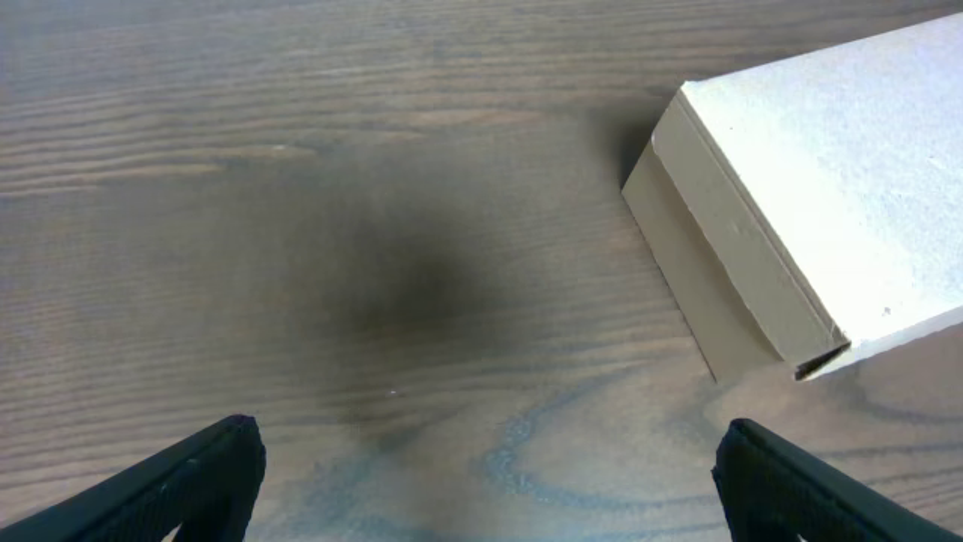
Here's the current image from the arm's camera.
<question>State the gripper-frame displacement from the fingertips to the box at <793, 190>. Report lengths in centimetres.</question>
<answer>13.2 cm right, then 1.2 cm up, then 13.1 cm forward</answer>
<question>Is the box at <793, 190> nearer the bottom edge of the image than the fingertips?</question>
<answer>no</answer>
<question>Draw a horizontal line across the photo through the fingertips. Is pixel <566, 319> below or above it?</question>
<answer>above</answer>
